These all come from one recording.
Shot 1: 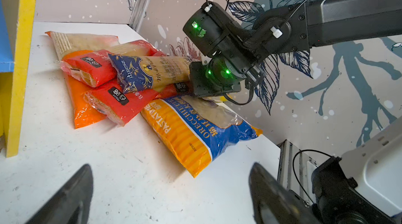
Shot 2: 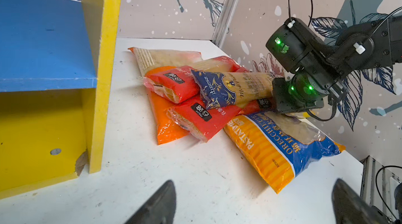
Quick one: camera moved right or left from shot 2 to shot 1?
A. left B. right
B
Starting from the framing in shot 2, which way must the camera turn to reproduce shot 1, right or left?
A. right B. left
A
